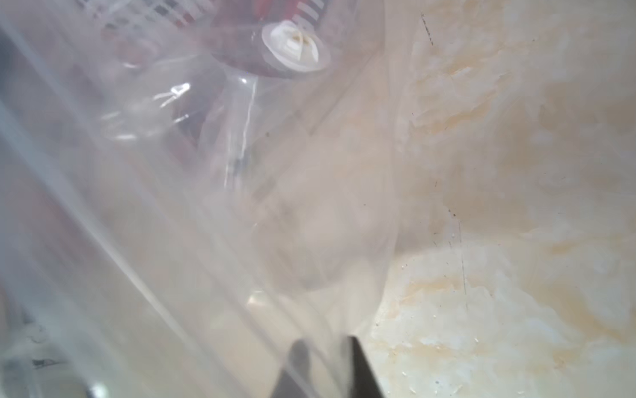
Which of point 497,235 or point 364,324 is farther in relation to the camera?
point 364,324

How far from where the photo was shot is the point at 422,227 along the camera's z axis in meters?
0.276

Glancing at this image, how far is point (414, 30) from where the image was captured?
12.59 inches

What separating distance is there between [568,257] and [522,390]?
0.099m

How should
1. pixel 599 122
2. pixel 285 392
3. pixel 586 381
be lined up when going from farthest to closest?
pixel 599 122 → pixel 586 381 → pixel 285 392

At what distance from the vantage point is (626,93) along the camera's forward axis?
8.64 inches

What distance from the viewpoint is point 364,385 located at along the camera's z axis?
7.5cm

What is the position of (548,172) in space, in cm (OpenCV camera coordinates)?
(18.9, -2.0, 23.4)

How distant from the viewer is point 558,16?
0.833ft

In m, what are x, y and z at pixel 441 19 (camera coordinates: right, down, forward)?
(0.134, -0.181, 0.309)

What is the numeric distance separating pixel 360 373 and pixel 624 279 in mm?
235

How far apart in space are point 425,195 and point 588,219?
0.395ft

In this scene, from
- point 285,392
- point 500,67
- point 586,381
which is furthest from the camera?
point 500,67

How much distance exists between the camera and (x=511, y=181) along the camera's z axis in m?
0.246

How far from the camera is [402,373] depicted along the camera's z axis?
0.258m

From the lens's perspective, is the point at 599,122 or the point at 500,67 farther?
the point at 500,67

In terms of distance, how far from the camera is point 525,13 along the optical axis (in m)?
0.269

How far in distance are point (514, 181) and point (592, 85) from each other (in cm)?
9.2

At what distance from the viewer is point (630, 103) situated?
0.217 m

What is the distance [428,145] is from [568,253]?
139 millimetres

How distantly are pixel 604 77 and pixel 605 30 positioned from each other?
0.039 meters

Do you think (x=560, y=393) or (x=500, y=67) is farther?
(x=500, y=67)

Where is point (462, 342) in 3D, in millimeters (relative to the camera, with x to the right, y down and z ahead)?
(121, 112, 239)
